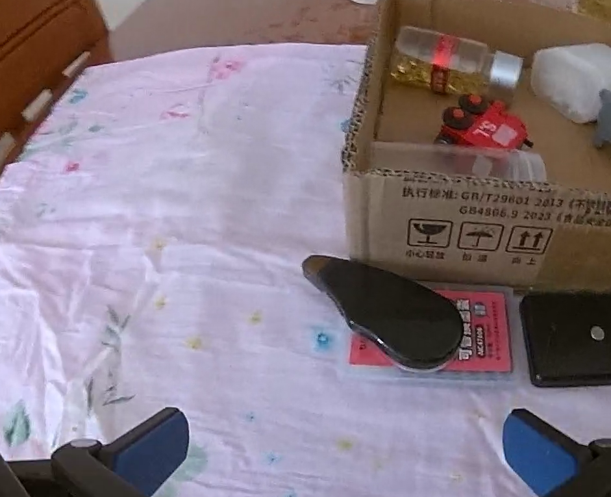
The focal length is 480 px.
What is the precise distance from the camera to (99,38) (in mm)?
562

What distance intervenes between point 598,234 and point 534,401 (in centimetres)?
8.6

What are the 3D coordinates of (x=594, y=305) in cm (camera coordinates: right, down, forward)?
(15.3, 2.8, 22.4)

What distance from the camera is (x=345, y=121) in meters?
0.35

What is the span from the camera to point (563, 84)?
0.32 meters

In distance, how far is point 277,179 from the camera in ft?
1.03

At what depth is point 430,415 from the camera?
0.21 meters

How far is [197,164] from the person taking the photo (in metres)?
0.33

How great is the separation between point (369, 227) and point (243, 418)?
10.7 centimetres

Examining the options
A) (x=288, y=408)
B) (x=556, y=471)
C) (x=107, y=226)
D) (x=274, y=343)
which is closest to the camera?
(x=556, y=471)

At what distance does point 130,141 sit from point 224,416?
9.63 inches

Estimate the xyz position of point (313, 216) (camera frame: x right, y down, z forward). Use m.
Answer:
(0.005, -0.020, 0.291)

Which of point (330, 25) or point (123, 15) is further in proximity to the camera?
point (123, 15)

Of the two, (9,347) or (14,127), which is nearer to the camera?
(9,347)

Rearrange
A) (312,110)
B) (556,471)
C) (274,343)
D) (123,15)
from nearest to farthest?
(556,471) < (274,343) < (312,110) < (123,15)

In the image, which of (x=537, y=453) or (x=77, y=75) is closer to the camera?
(x=537, y=453)

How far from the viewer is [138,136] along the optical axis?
1.204ft

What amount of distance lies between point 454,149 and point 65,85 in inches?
16.98

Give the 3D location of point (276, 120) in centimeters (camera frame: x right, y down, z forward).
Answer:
(-2.3, -9.7, 35.9)

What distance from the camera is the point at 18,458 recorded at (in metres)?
0.21

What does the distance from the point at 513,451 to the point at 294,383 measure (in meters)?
0.12

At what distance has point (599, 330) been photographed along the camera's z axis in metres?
0.21

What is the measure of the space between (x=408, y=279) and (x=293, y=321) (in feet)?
0.20
